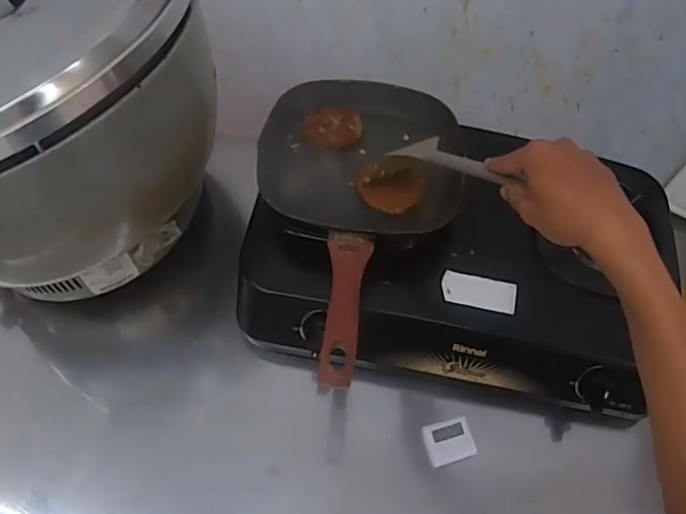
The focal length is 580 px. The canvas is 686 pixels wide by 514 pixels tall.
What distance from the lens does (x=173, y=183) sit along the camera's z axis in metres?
0.68

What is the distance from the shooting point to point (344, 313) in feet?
1.86

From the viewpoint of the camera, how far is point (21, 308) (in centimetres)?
82.1

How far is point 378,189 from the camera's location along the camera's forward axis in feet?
2.28

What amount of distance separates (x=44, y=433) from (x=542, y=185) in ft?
2.27

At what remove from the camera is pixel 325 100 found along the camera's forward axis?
2.434ft

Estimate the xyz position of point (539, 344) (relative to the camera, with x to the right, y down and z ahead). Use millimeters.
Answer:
(238, 96, 656)

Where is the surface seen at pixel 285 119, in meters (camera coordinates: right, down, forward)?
(-0.069, -0.178, 0.724)

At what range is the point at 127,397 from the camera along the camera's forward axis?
72.8 cm

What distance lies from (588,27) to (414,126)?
0.41 metres

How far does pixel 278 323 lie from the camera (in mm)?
700

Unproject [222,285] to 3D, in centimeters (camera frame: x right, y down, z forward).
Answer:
(-18.6, 4.4, 87.6)

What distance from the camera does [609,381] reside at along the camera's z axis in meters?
0.65

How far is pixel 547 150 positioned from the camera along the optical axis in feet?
1.39
